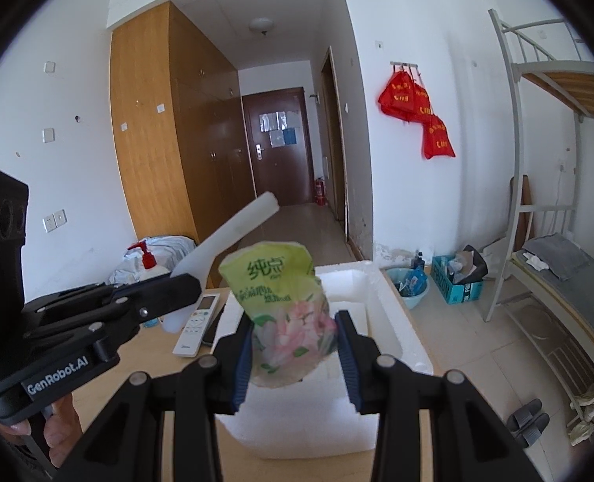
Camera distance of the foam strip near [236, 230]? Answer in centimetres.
13.2 cm, roughly.
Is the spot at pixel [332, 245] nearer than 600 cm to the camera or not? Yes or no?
yes
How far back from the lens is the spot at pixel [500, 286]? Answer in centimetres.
Its depth is about 103.8 cm.
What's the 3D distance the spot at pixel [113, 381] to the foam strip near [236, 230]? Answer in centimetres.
Roughly 44.4 cm.
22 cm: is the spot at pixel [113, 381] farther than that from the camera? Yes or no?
yes
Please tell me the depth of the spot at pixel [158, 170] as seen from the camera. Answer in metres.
About 1.506 m.
